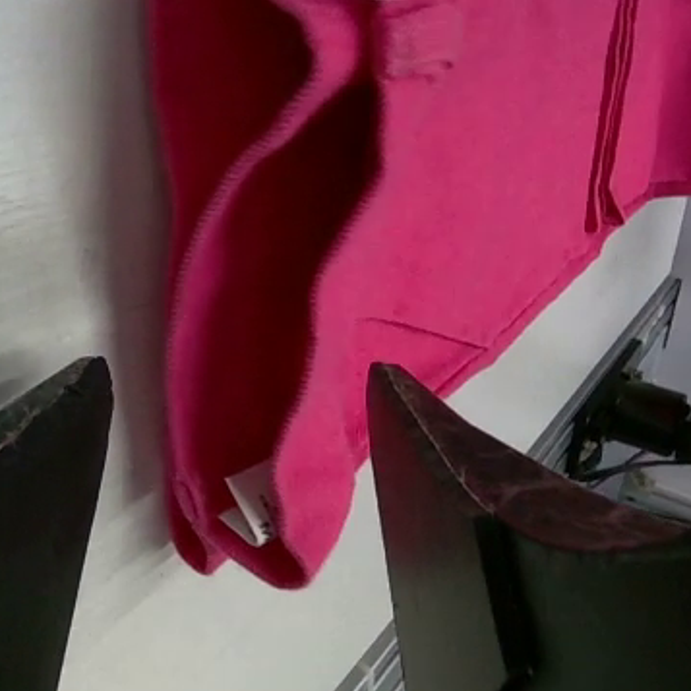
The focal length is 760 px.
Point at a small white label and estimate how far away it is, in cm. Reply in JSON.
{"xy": [248, 519], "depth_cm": 17.9}
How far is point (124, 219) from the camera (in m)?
0.167
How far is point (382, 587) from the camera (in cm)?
35.6
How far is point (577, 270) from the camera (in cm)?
42.1
